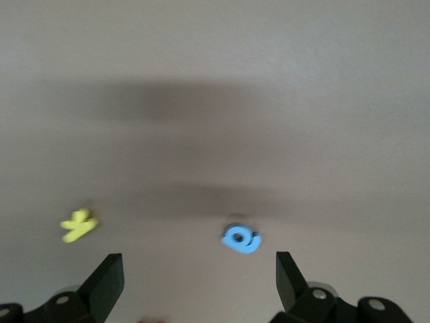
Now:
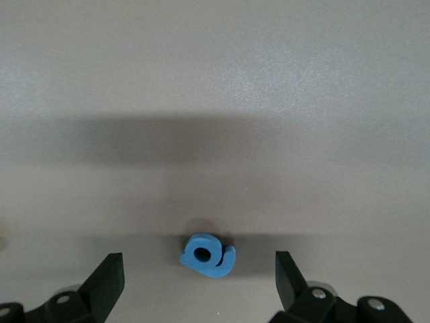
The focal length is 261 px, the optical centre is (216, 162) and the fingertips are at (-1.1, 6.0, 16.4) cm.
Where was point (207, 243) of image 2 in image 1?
[241, 230]
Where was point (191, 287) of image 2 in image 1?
[228, 257]
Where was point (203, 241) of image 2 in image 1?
[238, 229]
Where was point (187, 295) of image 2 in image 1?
[224, 263]
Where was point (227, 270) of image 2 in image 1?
[255, 248]
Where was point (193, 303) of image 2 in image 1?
[228, 269]
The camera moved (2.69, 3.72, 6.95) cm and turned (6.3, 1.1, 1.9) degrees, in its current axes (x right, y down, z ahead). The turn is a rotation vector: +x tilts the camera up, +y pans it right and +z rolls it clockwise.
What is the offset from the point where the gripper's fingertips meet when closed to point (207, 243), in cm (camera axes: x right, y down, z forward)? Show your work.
In image 1: (241, 230)
Lens distortion: small
Corrected for the turn = (241, 230) rotated by (-6.3, -1.1, -1.9) degrees = (240, 261)
Shift in x = 240 - 207 = 33 px
Pixels from centre = 240 - 216 = 24 px
Depth = (focal length * move right - pixels from centre * move ahead) / shift = (261 * 2.69 - 24 * 6.95) / 33 = (702.09 - 166.8) / 33 = 535.29 / 33 = 16.2 cm
Right of the camera = (x - centre x) * depth / focal length = (207 - 216) * 16.2 / 261 = -0.6 cm
Down from the camera = (y - centre y) * depth / focal length = (243 - 162) * 16.2 / 261 = 5.0 cm
Offset = (right, down, depth) - fingertips = (-0.6, 5.0, 16.2) - (-1.1, 6.0, 16.4) = (0.5, -1.0, -0.2) cm
Would the fingertips close on that exact spot? yes
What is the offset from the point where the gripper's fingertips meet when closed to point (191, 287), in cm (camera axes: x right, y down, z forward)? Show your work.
In image 1: (228, 257)
Lens distortion: small
Corrected for the turn = (228, 257) rotated by (-6.3, -1.1, -1.9) degrees = (227, 290)
Shift in x = 227 - 191 = 36 px
Pixels from centre = 227 - 216 = 11 px
Depth = (focal length * move right - pixels from centre * move ahead) / shift = (261 * 2.69 - 11 * 6.95) / 36 = (702.09 - 76.45) / 36 = 625.64 / 36 = 17.4 cm
Right of the camera = (x - centre x) * depth / focal length = (191 - 216) * 17.4 / 261 = -1.7 cm
Down from the camera = (y - centre y) * depth / focal length = (287 - 162) * 17.4 / 261 = 8.3 cm
Offset = (right, down, depth) - fingertips = (-1.7, 8.3, 17.4) - (-1.1, 6.0, 16.4) = (-0.6, 2.3, 1.0) cm
Would the fingertips close on that exact spot? no
